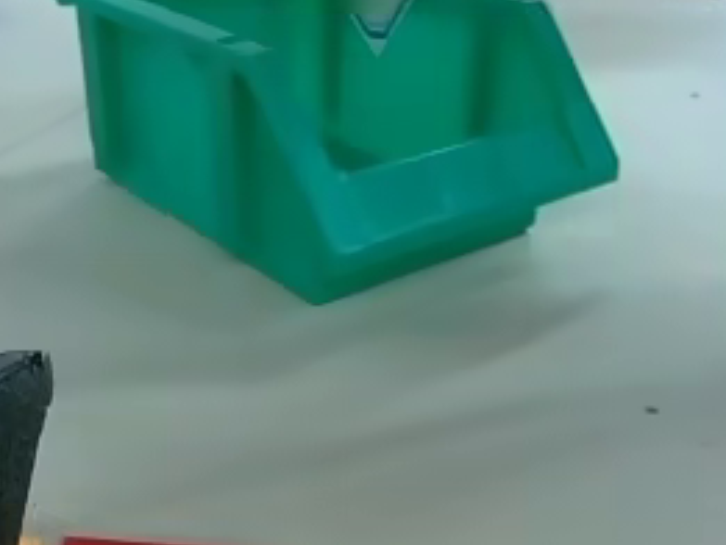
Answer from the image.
Prompt: Depth check: is the surface at <45, 399> in front of the surface at <682, 415> from the camera's point of view? (Y/N)
Response: Y

Prompt: In this picture, how far from the camera is the surface at <524, 143> in cm?
Response: 37.4 centimeters

Prompt: what is distance of the surface at <98, 373> to the camera
In cm, please.
Response: 31.3 centimeters

Prompt: Is the surface at <374, 79> at a shallower depth than the surface at <287, 173>? (Y/N)
Response: N

Prompt: From the camera, how far is the surface at <87, 237> in cm?
Response: 39.5 centimeters

Prompt: distance from the surface at <287, 173> to the surface at <87, 237> in cm?
Response: 9.8 centimeters

